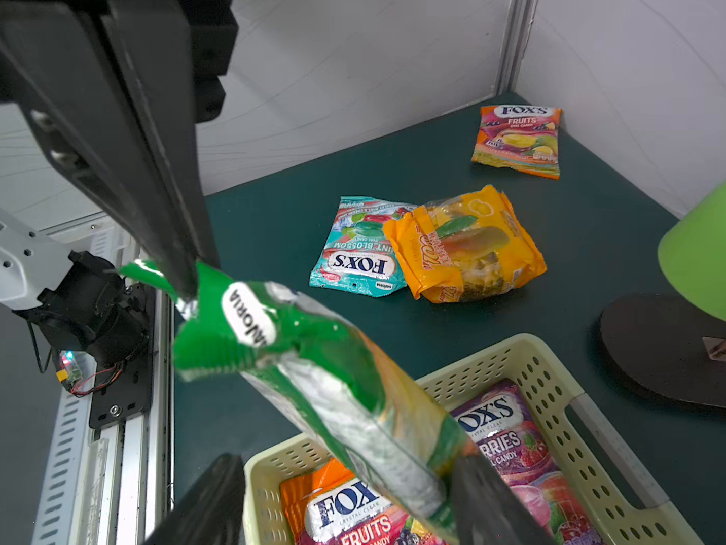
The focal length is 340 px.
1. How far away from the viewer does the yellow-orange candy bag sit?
43.5 centimeters
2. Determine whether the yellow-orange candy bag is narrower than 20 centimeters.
yep
